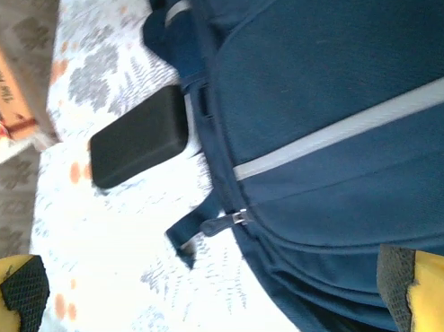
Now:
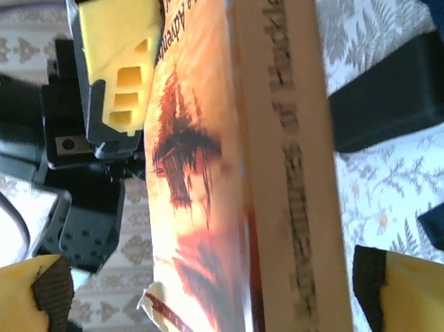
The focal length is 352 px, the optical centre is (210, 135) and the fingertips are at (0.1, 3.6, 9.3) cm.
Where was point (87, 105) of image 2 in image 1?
out of view
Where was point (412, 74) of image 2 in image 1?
[162, 114]
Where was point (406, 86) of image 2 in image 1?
[157, 123]
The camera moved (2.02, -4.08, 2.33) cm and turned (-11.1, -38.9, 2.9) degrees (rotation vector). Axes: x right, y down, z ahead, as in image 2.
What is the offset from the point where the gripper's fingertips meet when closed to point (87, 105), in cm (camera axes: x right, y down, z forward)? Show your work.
In image 1: out of view, so can't triangulate
Depth by eye ≈ 14.3 cm
Right of the camera = (x - centre x) · depth / focal length = (87 - 210) · 14.3 / 352 = -5.0 cm
Down from the camera = (y - centre y) · depth / focal length = (105 - 135) · 14.3 / 352 = -1.2 cm
Offset = (right, down, depth) - fingertips = (-5.0, -1.2, 14.3) - (0.1, 3.6, 9.3) = (-5.1, -4.8, 5.0) cm
Between the fingers? no
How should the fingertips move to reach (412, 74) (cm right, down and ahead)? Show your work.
In image 1: (162, 114)
Lens distortion: small
Without the rotation = (162, 114) rotated by (11.1, 38.9, -2.9) degrees = (423, 28)
Shift in y = 28 - 74 = -46 px
Pixels from centre = 28 - 135 = -107 px
Depth = (focal length · move down - pixels from centre · move ahead) / shift = (352 · (-4.08) - (-107) · 2.33) / (-46) = (-1436.16 - (-249.31)) / (-46) = -1186.85 / (-46) = 25.8 cm
Right of the camera ≈ 14.9 cm
Down from the camera ≈ -4.6 cm
Offset = (right, down, depth) - fingertips = (14.9, -4.6, 25.8) - (0.1, 3.6, 9.3) = (14.8, -8.2, 16.5) cm
Between the fingers? no
